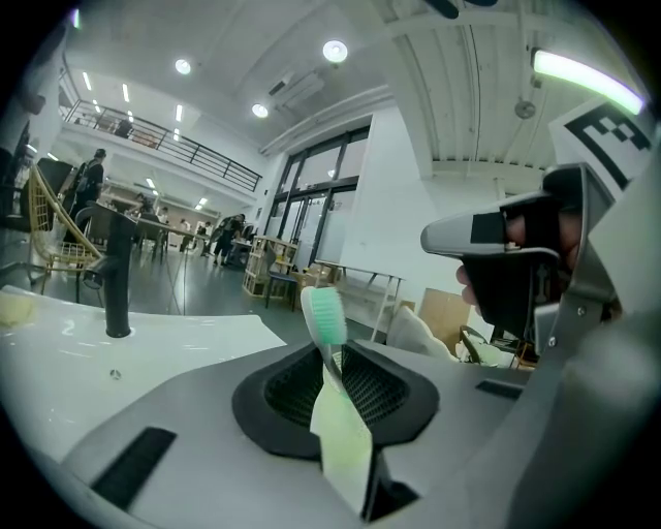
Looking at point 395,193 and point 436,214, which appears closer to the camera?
point 436,214

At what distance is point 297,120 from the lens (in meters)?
3.635

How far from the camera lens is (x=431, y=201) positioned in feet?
6.286

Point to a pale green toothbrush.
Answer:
(325, 318)

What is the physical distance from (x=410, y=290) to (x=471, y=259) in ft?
6.968

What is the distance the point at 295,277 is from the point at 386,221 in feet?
5.287

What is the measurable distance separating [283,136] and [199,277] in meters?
4.676

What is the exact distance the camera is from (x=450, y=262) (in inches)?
66.70

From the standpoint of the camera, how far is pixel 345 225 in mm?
3136

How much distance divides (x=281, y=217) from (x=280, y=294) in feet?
9.234

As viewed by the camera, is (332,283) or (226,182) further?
(226,182)

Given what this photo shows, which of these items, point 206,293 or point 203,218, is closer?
point 206,293

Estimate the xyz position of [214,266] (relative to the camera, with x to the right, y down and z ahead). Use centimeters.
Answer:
(-288.3, 6.3, 329.4)

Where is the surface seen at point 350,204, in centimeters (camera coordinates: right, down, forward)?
(39.1, -124.8, 313.2)

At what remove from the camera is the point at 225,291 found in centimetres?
191.3

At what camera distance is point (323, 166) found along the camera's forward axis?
3.725 m

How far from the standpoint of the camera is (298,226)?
386.6 centimetres

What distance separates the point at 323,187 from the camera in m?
3.476
